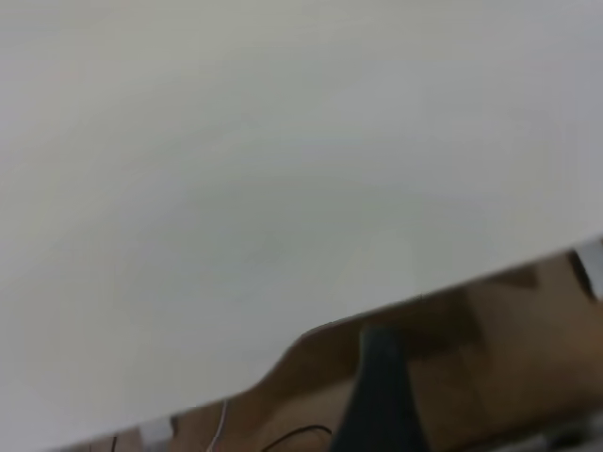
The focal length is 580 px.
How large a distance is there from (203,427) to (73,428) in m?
0.075

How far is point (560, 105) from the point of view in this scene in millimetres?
431

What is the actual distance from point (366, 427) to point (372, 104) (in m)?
0.365

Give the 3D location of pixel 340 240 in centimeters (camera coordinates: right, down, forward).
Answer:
(2.2, 0.6, 39.0)

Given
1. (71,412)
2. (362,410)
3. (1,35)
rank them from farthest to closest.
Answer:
1. (1,35)
2. (71,412)
3. (362,410)

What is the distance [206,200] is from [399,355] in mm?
302

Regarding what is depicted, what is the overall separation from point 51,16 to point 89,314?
240mm

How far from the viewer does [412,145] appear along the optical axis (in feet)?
1.367

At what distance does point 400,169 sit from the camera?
410 millimetres

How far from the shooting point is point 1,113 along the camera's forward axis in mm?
417

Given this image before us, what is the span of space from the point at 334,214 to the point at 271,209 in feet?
0.143

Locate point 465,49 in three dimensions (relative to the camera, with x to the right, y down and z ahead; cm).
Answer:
(12.1, -14.0, 44.6)

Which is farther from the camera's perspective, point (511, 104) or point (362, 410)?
point (511, 104)

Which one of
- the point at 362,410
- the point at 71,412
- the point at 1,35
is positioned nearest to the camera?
the point at 362,410

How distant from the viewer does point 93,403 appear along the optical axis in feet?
1.145

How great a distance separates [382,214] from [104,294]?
192mm

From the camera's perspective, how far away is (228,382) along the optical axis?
13.98 inches

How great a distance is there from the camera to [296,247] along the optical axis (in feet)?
1.271

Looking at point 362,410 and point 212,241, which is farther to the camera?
point 212,241

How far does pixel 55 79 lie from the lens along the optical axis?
428 mm

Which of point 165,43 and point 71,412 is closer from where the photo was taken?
point 71,412

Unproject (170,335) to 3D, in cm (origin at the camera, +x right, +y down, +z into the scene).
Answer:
(-8.7, 6.5, 36.5)

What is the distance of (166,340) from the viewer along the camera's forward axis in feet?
1.193
